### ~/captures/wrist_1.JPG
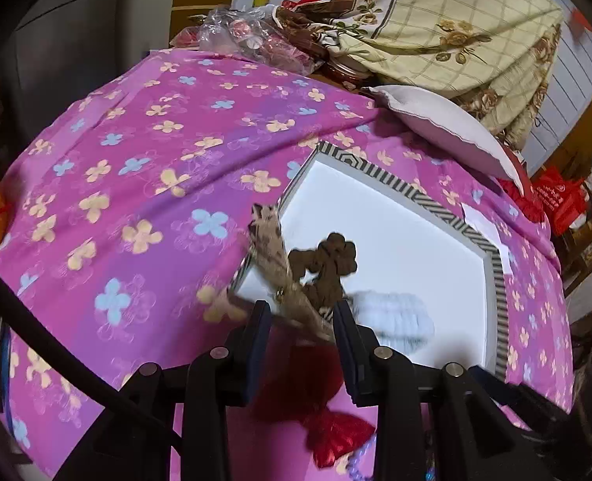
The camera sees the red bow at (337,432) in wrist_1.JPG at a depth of 141mm.
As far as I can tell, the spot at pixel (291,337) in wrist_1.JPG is 190mm from the camera.
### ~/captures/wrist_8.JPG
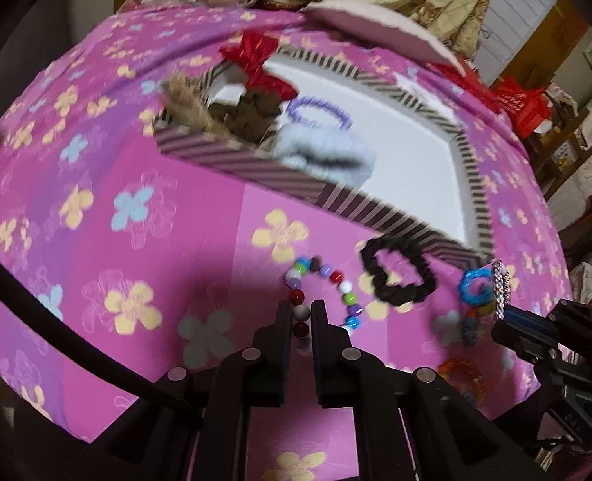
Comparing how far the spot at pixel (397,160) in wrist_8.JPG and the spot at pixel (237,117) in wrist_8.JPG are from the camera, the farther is the spot at pixel (397,160) in wrist_8.JPG.
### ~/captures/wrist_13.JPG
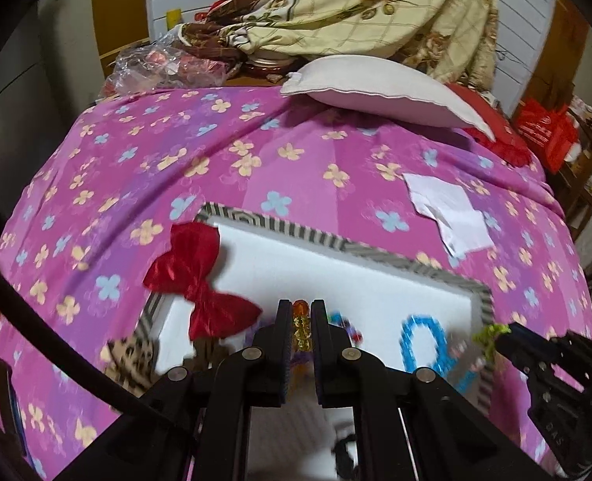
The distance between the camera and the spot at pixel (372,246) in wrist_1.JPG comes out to 266mm.
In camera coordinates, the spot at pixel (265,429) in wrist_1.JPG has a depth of 147mm.
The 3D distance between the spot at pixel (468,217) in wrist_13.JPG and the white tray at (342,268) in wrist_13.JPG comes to 228mm.
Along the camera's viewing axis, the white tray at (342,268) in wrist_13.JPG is 245mm out.
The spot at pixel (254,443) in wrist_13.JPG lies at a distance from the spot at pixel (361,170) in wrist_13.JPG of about 352mm.
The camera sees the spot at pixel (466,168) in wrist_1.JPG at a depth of 476mm.
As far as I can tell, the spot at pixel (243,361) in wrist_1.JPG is 74mm from the camera.
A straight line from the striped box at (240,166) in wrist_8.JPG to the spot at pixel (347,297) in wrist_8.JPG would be 125mm long.
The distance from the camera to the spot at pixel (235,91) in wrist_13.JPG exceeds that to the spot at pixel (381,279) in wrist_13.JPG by 227mm.
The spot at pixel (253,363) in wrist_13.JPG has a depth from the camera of 73mm.
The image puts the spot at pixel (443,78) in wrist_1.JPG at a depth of 549mm.
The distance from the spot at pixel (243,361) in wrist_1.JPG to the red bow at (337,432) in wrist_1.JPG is 136mm.
